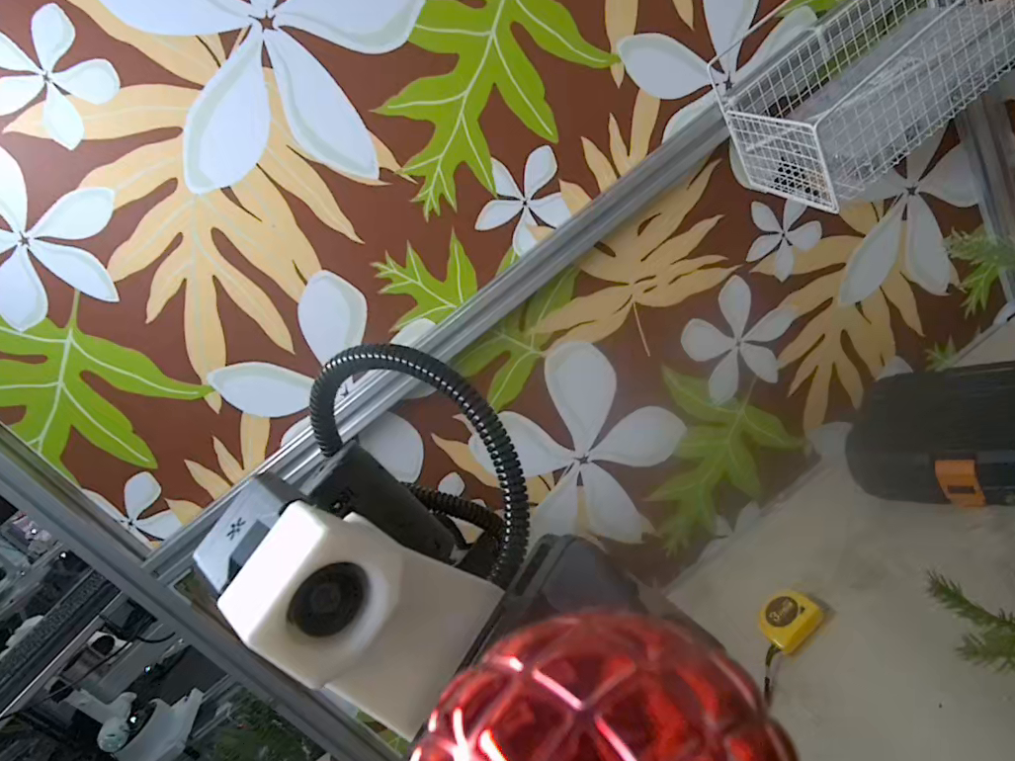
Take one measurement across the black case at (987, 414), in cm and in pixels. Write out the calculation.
Actual span ≈ 14.3 cm
Edge pixels: (982, 365), (998, 502)
Apparent span = sqrt((998 - 982)^2 + (502 - 365)^2) = 138 px
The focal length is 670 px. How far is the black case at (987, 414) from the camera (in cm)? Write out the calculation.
Depth = focal length * actual span / apparent span = 670 * 14.3 / 138 = 69.4 cm
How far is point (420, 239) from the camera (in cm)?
66.0
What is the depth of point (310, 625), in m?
0.17
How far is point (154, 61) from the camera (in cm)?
55.3
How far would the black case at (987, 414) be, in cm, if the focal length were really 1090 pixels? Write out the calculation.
Depth = focal length * actual span / apparent span = 1090 * 14.3 / 138 = 112.9 cm
